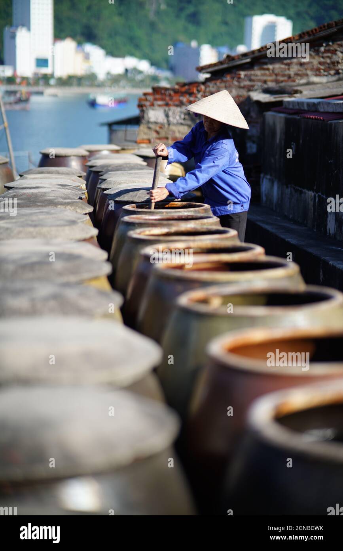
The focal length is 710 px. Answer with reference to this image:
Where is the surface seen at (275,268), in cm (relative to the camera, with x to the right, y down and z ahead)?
(43, -3, 296)

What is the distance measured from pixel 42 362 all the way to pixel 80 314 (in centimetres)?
48

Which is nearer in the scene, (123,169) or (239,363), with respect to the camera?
(239,363)

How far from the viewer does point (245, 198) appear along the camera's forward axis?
6047 millimetres

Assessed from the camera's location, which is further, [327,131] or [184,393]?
[327,131]

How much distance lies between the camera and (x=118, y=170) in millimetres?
7676

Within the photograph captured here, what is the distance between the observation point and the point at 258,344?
88.4 inches

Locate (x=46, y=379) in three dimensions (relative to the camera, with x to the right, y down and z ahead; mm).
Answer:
(-355, 294, 2012)

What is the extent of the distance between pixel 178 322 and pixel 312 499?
3.17 ft

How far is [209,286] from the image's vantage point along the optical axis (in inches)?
106

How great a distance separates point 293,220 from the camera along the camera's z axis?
9484mm

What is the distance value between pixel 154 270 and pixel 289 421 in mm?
1189

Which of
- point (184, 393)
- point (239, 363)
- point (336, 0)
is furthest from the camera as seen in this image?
point (336, 0)

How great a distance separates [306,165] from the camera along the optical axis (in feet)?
29.1

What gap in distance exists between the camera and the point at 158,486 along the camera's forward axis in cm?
187

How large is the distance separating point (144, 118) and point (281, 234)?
7070mm

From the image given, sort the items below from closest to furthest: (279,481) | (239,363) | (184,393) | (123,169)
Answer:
(279,481) → (239,363) → (184,393) → (123,169)

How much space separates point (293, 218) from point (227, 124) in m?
3.88

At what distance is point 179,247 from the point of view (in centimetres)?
342

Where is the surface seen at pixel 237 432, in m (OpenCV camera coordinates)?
(0.18, 0.43, 1.97)

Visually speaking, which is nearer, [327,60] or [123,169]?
[123,169]

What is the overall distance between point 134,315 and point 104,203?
9.55 ft

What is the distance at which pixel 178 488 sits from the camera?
6.38 ft
